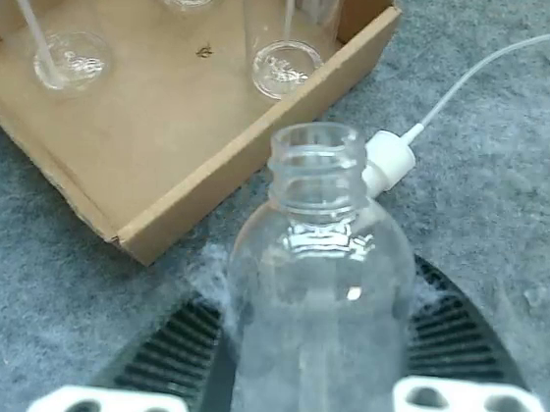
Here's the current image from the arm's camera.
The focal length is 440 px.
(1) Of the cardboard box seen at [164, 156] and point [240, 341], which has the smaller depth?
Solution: point [240, 341]
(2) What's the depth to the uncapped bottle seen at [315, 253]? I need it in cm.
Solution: ~9.0 cm
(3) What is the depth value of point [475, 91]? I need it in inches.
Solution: ~9.1 in
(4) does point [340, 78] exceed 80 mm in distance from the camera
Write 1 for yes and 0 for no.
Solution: 1
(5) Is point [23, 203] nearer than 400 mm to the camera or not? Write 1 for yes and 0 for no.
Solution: 1
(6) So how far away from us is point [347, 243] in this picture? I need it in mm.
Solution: ~91 mm
